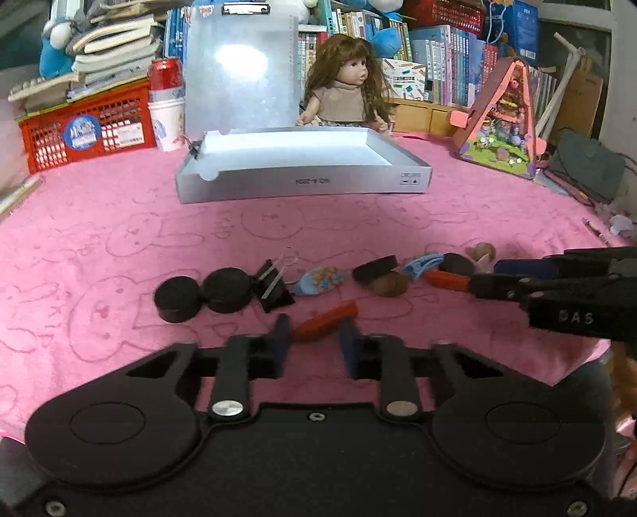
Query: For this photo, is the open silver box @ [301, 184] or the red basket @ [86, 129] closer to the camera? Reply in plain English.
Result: The open silver box is nearer.
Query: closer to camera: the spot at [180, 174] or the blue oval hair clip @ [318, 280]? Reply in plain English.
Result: The blue oval hair clip @ [318, 280] is closer.
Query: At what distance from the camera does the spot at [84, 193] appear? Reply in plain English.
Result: Somewhere near 33.2 cm.
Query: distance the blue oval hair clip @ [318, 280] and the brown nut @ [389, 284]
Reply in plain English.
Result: I get 4.8 cm.
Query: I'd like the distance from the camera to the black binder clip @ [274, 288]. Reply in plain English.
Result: About 18.6 cm from the camera.
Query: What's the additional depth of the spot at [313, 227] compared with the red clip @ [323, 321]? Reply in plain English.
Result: By about 10.3 cm.
